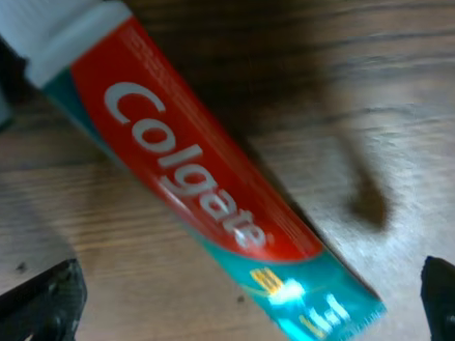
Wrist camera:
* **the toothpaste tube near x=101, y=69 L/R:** left
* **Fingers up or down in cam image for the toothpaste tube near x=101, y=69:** up
